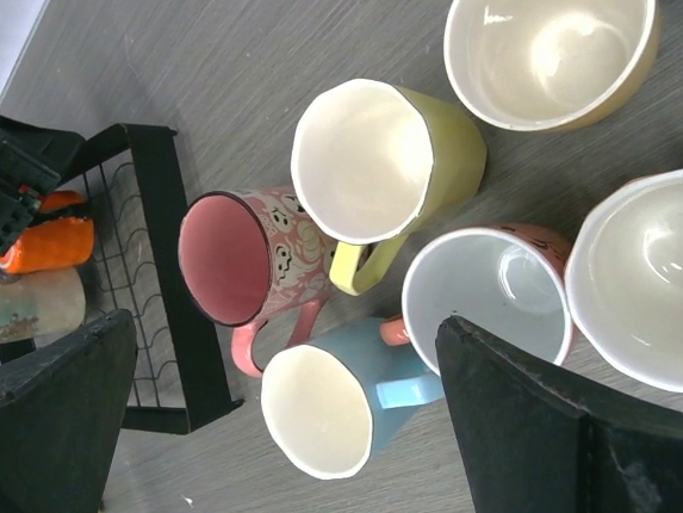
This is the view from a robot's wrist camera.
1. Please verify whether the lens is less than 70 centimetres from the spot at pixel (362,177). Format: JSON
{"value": true}
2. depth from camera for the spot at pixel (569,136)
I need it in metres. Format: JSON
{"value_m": 0.312}
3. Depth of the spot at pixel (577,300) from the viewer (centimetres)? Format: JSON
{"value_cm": 21.7}
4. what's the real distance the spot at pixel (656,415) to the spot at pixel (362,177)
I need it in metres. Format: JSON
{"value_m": 0.228}
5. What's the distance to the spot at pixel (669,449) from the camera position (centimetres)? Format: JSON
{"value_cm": 6.0}
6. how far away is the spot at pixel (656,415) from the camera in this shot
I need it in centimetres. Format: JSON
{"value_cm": 7.8}
